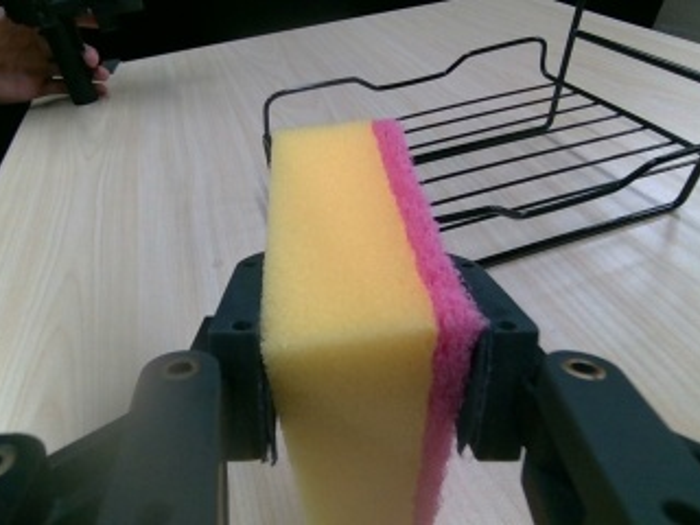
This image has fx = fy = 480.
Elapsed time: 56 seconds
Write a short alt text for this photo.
A gripper holds a yellow and pink sponge above a pale wood-grain table, with a black wire rack behind it.

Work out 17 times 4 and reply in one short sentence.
17 times 4 is 68.

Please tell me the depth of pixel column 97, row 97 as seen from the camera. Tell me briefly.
It's roughly 444 mm from the lens.

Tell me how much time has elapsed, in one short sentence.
The elapsed time is 56 seconds.

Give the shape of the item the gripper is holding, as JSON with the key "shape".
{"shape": "rectangular block"}

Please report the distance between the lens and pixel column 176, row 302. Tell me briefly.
About 230 mm.

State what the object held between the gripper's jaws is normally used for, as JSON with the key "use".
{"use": "cleaning and scrubbing dishes or surfaces"}

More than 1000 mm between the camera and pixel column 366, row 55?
No.

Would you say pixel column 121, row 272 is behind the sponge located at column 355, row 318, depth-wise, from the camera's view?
Yes.

